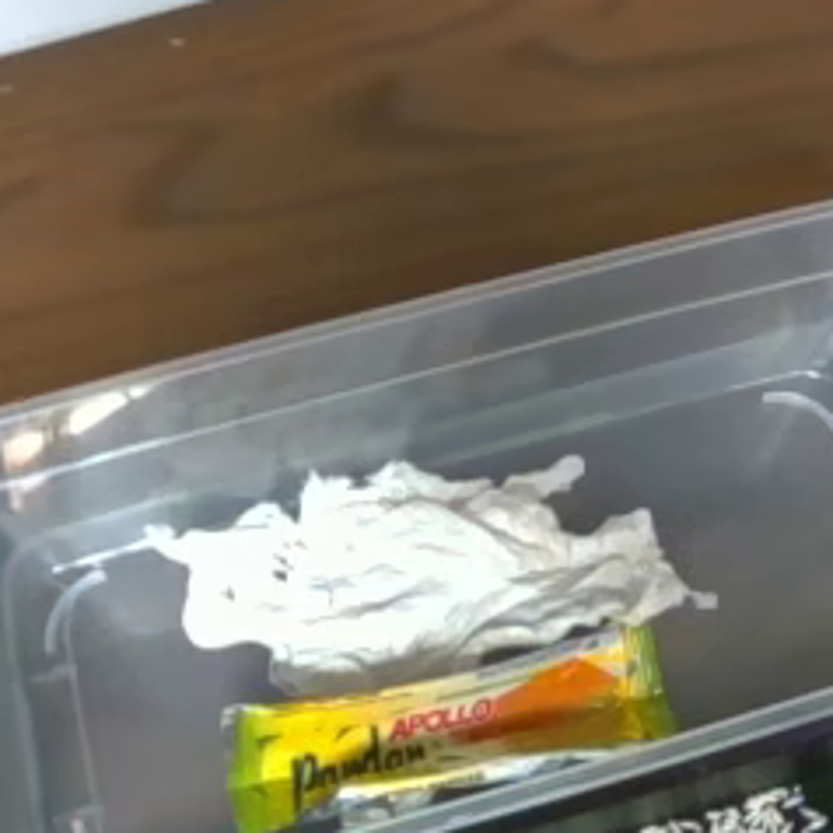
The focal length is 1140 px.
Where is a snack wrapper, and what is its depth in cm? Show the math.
Position in the image: (344, 754)
Opposite edges: (229, 777), (658, 689)
Size in pixels = √((658 − 229)² + (777 − 689)²) = 438 px
Physical size ≈ 13.3 cm
Depth = focal length × physical size / size in pixels = 1140 × 13.3 / 438 = 34.6 cm
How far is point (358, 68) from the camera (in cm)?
47.3
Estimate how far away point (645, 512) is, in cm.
36.7
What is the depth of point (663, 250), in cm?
32.6
